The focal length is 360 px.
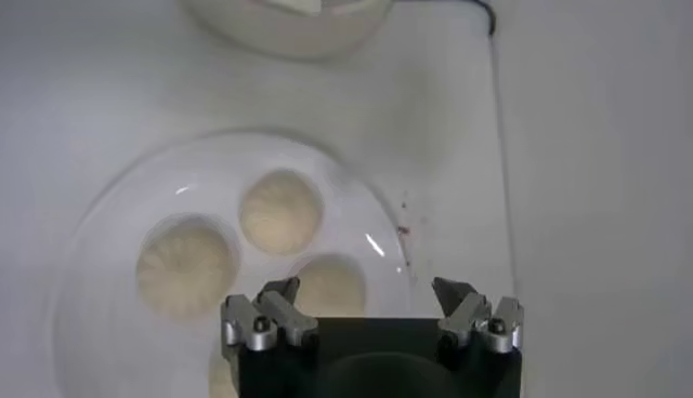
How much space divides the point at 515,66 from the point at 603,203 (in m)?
0.234

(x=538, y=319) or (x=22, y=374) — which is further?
(x=538, y=319)

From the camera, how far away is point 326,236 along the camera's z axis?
14.38 inches

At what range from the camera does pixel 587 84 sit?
369mm

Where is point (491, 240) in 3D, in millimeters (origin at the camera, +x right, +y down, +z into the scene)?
(167, 48, 420)

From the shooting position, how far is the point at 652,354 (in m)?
0.282

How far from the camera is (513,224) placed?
0.433 m

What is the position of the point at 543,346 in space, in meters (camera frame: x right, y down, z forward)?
(0.210, 0.159, 0.384)

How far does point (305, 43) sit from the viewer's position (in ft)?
1.336

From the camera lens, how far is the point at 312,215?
0.364m

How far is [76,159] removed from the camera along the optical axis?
326 mm

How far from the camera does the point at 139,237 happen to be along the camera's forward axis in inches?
12.70

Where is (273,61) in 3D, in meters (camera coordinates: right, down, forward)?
(-0.086, -0.155, 0.393)

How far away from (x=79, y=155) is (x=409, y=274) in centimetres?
34.5

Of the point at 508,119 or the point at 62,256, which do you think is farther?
the point at 508,119

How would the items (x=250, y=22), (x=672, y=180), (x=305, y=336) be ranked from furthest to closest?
(x=250, y=22), (x=672, y=180), (x=305, y=336)

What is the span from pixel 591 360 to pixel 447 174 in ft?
0.759

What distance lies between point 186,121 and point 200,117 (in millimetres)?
14

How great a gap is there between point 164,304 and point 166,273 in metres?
0.028

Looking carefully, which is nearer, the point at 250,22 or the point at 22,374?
the point at 22,374

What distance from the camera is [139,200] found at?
12.81 inches

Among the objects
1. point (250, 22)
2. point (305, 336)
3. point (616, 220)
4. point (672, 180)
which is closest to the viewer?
point (305, 336)

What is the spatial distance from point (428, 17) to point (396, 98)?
0.428 feet
